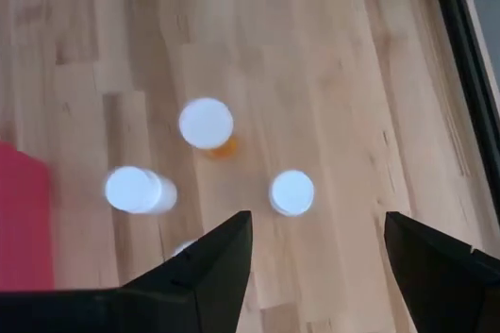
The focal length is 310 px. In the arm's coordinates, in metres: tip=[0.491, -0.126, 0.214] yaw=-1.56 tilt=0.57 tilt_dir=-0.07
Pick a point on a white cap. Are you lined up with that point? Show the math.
White cap: pixel (206, 117)
Where the gripper would land: (292, 231)
Offset right in the picture ≈ -0.078 m
Offset up in the picture ≈ 0.096 m
Picture right, in the arm's axes = (cos(yaw), sin(yaw)) = (cos(-1.56), sin(-1.56)) = (0.011, -1.000)
Picture up, in the arm's axes = (-sin(yaw), cos(yaw)) = (1.000, 0.011)
Move = offset right · picture right + offset up · picture up = -0.078 · (0.011, -1.000) + 0.096 · (1.000, 0.011) = (0.095, 0.079) m
New position = tip + move = (0.491, -0.126) + (0.095, 0.079) = (0.586, -0.047) m
Distance to move = √(0.095² + 0.079²) = 0.124 m
Lined up (within 0.02 m)? 0.124 ≥ 0.02, so no
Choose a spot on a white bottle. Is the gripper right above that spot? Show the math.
White bottle: pixel (141, 192)
Where the gripper would land: (292, 231)
Offset right in the picture ≈ -0.126 m
Offset up in the picture ≈ 0.029 m
Picture right, in the arm's axes = (cos(yaw), sin(yaw)) = (cos(-1.56), sin(-1.56)) = (0.011, -1.000)
Picture up, in the arm's axes = (-sin(yaw), cos(yaw)) = (1.000, 0.011)
Move = offset right · picture right + offset up · picture up = -0.126 · (0.011, -1.000) + 0.029 · (1.000, 0.011) = (0.028, 0.126) m
New position = tip + move = (0.491, -0.126) + (0.028, 0.126) = (0.519, 0.000) m
Distance to move = √(0.028² + 0.126²) = 0.129 m
Lined up (within 0.02 m)? 0.129 ≥ 0.02, so no
